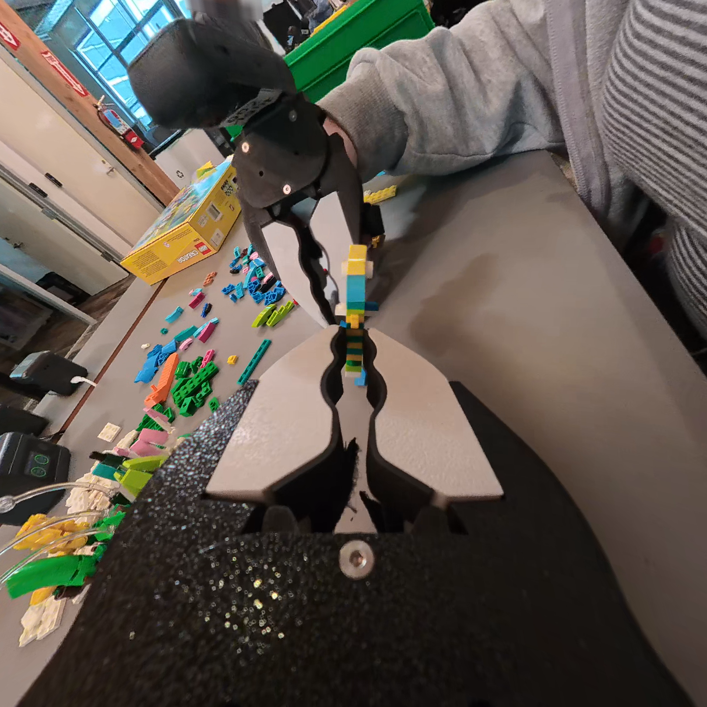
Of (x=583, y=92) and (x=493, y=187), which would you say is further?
(x=493, y=187)

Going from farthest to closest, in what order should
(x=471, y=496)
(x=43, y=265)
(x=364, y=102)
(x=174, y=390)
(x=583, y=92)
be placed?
(x=43, y=265) → (x=174, y=390) → (x=364, y=102) → (x=583, y=92) → (x=471, y=496)

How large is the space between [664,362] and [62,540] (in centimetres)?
31.6

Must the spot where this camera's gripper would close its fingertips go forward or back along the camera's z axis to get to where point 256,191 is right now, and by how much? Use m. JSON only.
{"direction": "forward", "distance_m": 0.069}

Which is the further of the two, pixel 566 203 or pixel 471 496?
pixel 566 203

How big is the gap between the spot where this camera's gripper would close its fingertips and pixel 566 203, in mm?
184

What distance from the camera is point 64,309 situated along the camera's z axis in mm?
3196

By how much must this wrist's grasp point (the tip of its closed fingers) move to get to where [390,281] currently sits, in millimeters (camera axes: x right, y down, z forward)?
(31, -50, 103)

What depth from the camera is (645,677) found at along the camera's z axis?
0.135 feet

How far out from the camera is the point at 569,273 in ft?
0.568

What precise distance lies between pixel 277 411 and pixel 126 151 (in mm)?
3964

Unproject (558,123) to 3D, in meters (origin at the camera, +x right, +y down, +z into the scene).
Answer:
(0.163, -0.183, 0.235)

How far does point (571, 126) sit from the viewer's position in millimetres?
192

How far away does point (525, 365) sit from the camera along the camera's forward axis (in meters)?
0.155

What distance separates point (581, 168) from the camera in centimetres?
19.8

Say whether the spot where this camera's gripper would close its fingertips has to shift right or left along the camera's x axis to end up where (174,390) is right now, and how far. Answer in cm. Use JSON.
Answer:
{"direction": "left", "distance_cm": 17.6}

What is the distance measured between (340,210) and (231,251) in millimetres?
333

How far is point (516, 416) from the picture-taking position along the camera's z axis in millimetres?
144

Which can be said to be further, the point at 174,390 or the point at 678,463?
the point at 174,390

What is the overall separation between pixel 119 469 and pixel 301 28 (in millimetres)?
3224

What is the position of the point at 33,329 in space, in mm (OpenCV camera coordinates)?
(-3995, -301, 3701)

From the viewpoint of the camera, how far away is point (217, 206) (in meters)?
0.521

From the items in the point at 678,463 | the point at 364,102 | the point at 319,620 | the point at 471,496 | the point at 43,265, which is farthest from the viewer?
the point at 43,265

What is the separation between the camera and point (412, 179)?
1.079 ft

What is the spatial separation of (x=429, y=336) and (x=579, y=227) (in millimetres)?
116

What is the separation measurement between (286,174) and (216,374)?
0.189 metres

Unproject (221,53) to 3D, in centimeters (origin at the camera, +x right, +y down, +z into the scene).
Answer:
(-5.8, -13.3, 13.1)
